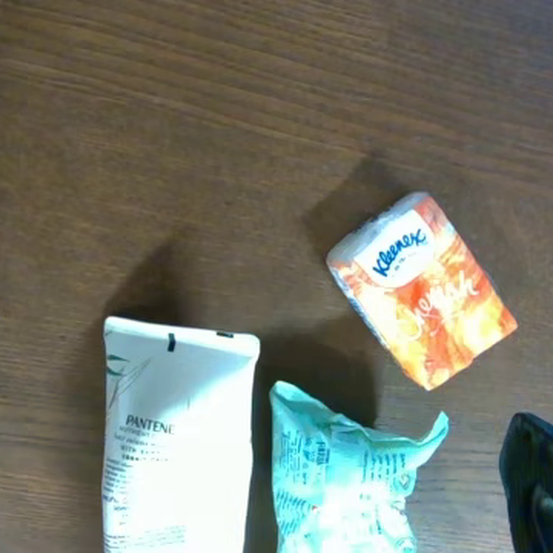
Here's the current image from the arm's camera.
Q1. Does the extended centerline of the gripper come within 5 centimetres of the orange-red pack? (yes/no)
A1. no

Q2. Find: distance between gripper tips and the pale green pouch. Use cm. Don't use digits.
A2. thirteen centimetres

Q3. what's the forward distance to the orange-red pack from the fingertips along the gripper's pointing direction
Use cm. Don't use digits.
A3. twelve centimetres

